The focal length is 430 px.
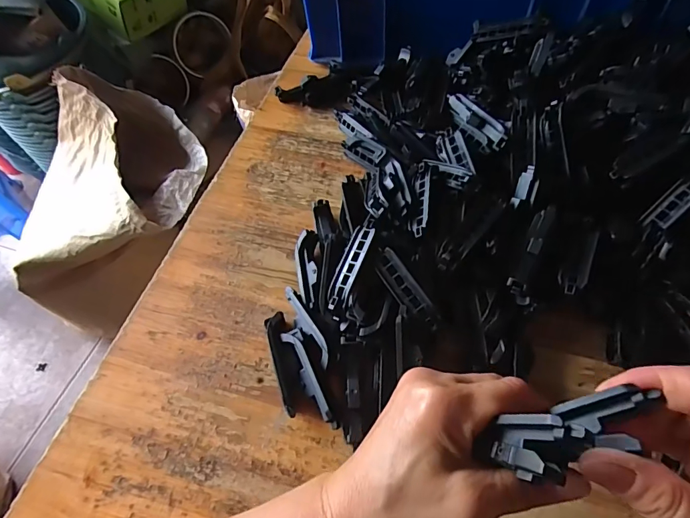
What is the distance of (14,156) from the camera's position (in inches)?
51.57

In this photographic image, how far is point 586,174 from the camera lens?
1.100 feet

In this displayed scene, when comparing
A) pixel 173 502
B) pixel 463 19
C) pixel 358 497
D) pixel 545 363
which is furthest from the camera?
pixel 463 19

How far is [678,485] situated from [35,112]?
4.067ft

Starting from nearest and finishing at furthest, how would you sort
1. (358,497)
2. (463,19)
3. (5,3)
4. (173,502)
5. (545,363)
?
(358,497) < (173,502) < (545,363) < (463,19) < (5,3)

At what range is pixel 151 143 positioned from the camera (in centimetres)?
98.3

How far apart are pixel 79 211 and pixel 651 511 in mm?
1202

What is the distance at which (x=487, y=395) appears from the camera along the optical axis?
0.619 feet

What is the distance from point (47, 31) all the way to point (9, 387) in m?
0.85

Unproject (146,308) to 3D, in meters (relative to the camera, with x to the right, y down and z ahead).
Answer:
(-0.161, 0.040, 0.349)

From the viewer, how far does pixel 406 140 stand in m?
0.39

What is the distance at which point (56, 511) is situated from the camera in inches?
10.62

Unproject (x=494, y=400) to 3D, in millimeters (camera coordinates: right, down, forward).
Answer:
(65, 62, 188)

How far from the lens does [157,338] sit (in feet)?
1.10

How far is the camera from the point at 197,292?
1.163ft

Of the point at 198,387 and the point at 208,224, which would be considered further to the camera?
the point at 208,224

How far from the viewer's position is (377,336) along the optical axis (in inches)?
11.41

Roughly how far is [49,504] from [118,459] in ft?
0.15

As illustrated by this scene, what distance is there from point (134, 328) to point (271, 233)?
134 mm

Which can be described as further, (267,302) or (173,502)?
(267,302)

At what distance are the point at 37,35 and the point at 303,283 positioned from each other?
3.287 feet

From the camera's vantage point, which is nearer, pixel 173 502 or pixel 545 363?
pixel 173 502

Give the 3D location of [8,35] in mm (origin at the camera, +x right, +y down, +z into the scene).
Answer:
(-698, -462, 893)
